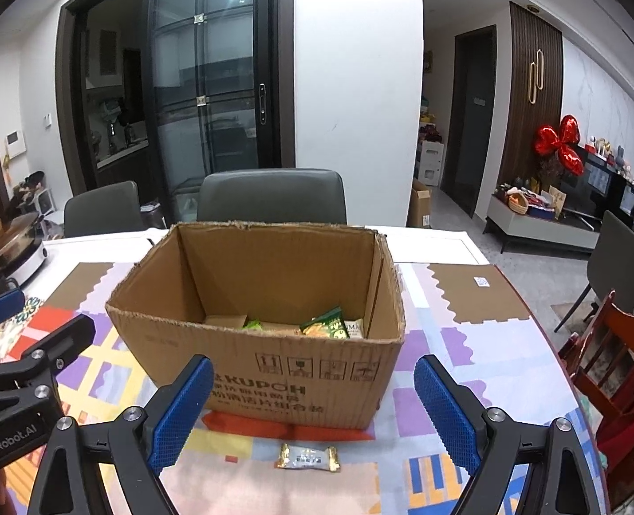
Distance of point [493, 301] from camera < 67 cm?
Yes
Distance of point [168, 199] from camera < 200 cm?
Yes
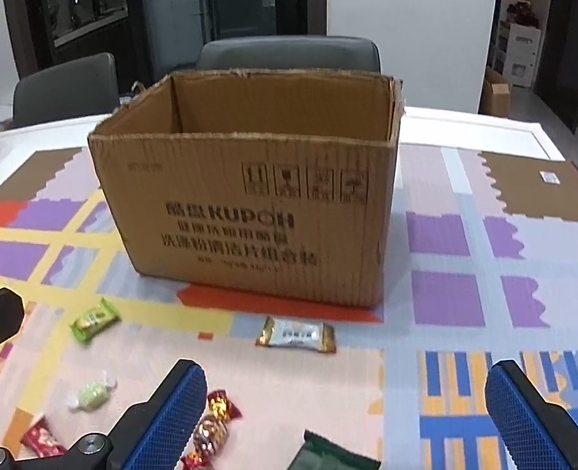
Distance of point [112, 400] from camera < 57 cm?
Yes
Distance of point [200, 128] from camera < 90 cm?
Yes
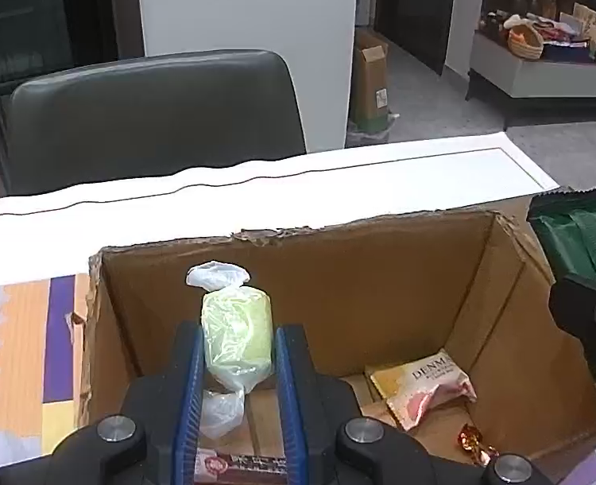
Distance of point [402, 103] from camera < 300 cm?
Yes
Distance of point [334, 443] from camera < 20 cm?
Yes
